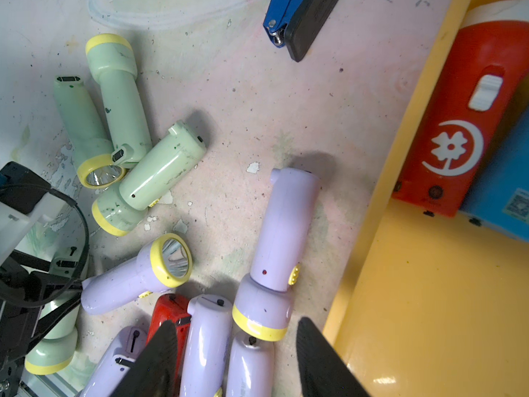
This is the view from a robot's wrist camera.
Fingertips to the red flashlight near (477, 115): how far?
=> My estimate: 18.1 cm.
